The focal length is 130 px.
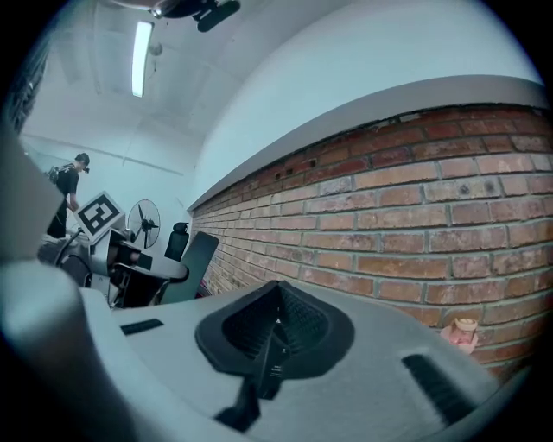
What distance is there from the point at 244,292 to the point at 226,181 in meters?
0.881

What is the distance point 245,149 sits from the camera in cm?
61.2

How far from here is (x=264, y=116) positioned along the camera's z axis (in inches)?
21.74

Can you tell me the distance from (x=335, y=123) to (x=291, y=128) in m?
0.143

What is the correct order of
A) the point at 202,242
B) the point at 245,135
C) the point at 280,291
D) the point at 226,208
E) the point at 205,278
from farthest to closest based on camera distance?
the point at 205,278, the point at 226,208, the point at 245,135, the point at 202,242, the point at 280,291

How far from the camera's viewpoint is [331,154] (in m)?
0.422

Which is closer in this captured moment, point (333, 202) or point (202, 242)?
point (202, 242)

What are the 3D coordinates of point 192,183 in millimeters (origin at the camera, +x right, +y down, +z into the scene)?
(-1552, -621, 2064)

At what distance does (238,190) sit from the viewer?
2.975 feet

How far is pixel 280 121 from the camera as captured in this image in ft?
1.453

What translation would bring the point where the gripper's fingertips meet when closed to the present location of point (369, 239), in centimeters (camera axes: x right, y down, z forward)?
(24.5, 0.4, 19.3)

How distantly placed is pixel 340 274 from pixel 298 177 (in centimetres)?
38.8

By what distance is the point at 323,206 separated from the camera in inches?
16.36

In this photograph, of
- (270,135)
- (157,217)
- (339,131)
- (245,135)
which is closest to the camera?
(339,131)

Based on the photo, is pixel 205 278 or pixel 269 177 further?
pixel 205 278

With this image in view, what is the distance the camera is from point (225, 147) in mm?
931

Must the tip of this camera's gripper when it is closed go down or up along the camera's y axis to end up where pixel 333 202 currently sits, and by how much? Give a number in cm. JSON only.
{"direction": "up", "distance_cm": 10.2}

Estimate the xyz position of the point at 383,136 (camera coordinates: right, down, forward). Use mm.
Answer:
(318, -246, 293)

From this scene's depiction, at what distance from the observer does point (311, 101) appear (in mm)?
342

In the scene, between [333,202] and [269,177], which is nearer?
[333,202]

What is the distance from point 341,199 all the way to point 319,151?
223 millimetres

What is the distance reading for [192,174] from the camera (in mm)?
2334

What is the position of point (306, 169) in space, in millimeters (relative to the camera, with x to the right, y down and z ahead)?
(111, -192, 495)

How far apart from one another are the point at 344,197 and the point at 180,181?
286.0cm

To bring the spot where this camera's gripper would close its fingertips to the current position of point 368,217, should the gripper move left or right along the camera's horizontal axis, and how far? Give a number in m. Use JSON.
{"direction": "right", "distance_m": 0.250}

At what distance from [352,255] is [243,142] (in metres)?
0.757

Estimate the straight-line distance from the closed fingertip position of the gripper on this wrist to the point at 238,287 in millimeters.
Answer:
721
